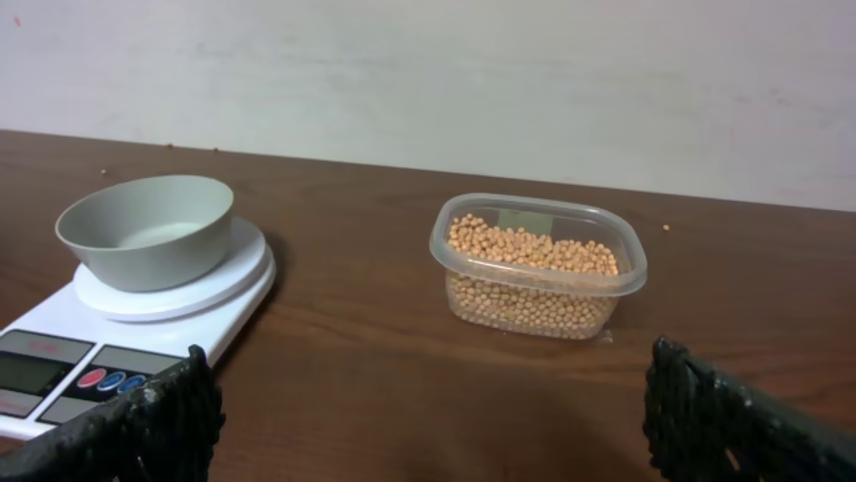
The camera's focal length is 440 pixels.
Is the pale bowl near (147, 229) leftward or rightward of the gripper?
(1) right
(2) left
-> 2
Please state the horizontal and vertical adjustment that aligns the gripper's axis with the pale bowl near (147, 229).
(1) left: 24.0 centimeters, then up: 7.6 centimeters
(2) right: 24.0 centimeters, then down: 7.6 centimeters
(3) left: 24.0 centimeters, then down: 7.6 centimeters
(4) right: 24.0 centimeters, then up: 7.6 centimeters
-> 3
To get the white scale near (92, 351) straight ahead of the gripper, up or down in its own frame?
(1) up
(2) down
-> 2
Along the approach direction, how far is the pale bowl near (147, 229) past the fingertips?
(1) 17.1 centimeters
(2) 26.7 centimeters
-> 2
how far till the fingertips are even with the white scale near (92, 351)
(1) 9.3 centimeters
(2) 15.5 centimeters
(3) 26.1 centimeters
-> 2
